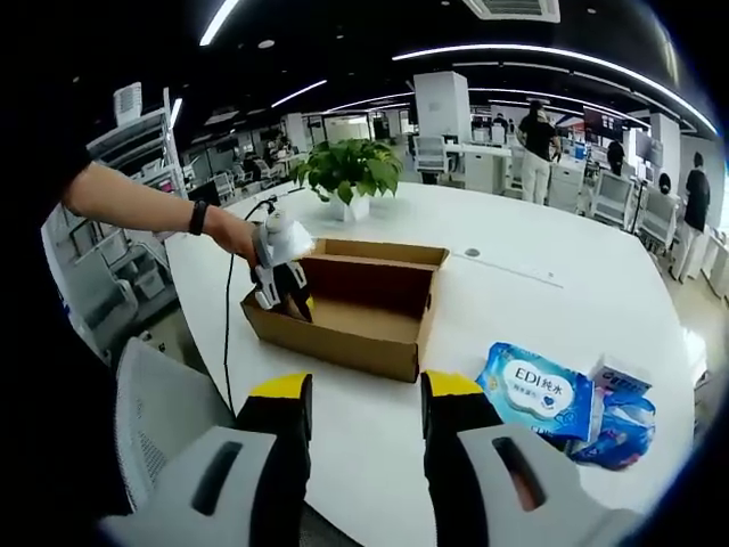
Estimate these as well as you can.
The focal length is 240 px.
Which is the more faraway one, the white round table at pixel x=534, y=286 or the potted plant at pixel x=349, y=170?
The potted plant.
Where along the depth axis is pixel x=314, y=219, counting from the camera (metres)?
About 0.920 metres.
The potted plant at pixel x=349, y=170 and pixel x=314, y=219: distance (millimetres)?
About 286 millimetres.
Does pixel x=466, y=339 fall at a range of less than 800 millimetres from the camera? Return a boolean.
True
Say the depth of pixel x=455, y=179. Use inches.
About 127.3 inches.
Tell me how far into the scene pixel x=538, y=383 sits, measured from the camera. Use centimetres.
About 21.8 centimetres.
